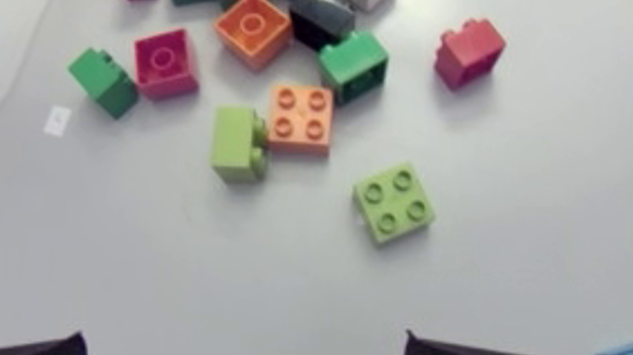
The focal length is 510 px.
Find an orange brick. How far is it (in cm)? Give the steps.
Location: (301, 106)
Endpoints: (270, 117), (331, 121)
Size in the image = √((331 − 270)² + (121 − 117)²) = 61 px
Physical size ≈ 3.1 cm
Depth = focal length × physical size ÷ size in the image = 510 × 3.1 ÷ 61 = 25.9 cm
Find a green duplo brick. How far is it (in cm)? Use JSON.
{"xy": [351, 61], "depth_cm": 24.4}
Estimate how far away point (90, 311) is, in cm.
27.7
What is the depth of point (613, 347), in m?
0.222
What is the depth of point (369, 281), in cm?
25.4
